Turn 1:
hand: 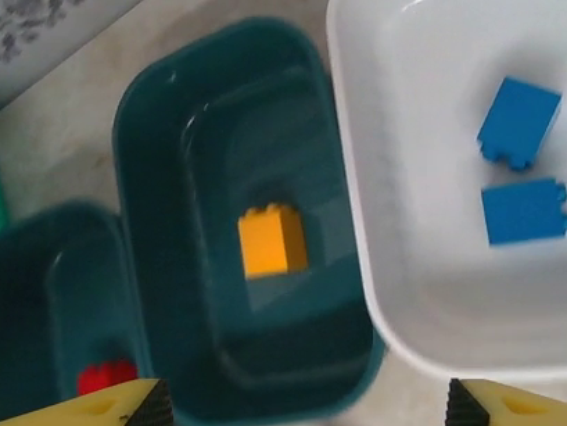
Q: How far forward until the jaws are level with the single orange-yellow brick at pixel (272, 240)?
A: 24.0 centimetres
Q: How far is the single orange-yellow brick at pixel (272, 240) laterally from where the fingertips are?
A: 2.2 centimetres to the left
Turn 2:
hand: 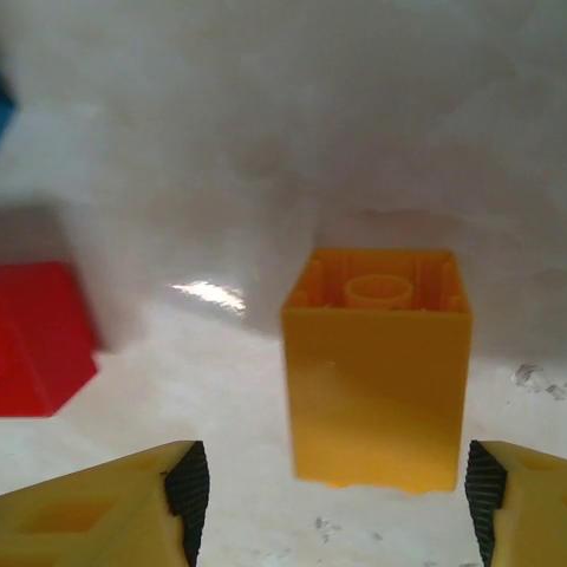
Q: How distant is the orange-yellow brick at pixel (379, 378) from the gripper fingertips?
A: 2.6 centimetres
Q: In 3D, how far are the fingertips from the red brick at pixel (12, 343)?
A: 7.4 centimetres
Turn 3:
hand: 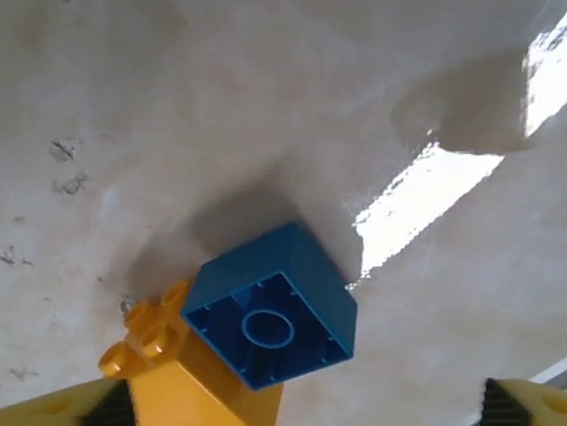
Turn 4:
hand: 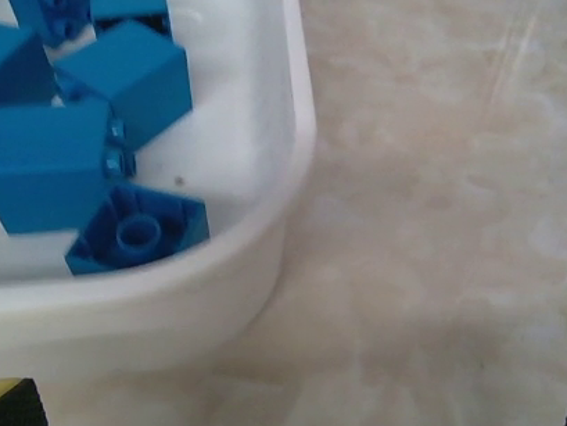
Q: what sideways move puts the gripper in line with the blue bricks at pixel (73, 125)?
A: 7.7 centimetres to the left
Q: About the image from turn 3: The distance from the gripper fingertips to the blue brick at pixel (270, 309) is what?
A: 3.8 centimetres
